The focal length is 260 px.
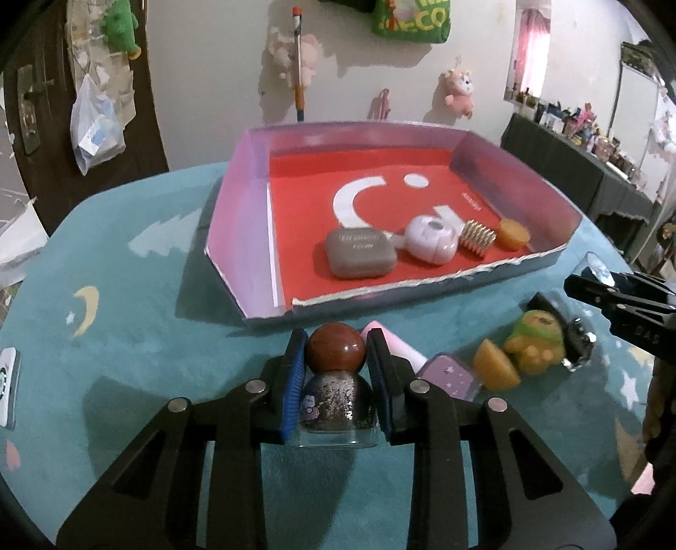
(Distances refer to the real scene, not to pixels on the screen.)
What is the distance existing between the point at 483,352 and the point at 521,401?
0.177ft

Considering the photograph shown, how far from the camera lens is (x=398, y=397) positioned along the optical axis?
0.242 feet

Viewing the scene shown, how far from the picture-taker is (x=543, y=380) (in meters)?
0.131

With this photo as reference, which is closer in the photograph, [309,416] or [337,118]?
[309,416]

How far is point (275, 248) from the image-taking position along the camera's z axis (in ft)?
0.705

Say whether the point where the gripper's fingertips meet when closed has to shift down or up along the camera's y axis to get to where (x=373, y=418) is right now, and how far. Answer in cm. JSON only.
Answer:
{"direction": "down", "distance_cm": 2.2}

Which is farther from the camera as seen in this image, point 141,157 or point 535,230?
point 141,157

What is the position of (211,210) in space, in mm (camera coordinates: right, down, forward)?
(-137, -66, 260)

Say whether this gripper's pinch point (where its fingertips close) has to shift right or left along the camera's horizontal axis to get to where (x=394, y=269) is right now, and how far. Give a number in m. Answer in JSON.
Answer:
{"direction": "right", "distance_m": 0.046}

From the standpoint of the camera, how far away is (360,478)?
10.2 centimetres

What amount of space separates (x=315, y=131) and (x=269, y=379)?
28.2 centimetres

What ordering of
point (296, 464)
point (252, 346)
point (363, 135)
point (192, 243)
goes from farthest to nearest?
1. point (363, 135)
2. point (192, 243)
3. point (252, 346)
4. point (296, 464)

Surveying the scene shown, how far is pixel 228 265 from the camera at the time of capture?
136mm

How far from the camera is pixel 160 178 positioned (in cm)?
33.2

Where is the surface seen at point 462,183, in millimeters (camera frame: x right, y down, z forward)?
(171, -118, 312)

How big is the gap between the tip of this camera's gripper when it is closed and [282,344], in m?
0.044

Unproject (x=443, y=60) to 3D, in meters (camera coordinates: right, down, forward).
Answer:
(0.497, -0.968, 0.836)

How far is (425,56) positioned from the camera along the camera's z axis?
0.828 meters

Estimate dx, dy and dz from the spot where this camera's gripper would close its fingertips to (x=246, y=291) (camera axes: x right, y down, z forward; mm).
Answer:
(-57, -21, 29)

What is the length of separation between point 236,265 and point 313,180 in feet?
0.600

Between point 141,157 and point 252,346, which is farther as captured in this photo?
point 141,157

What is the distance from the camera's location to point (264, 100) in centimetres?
93.5

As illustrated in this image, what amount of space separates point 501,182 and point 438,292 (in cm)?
21.9

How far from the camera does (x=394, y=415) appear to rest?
6.9 centimetres

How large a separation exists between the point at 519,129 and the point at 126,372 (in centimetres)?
165.3

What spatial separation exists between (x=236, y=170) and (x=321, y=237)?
9.3 cm

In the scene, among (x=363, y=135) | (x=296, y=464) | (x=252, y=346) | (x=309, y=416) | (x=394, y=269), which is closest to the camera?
(x=309, y=416)
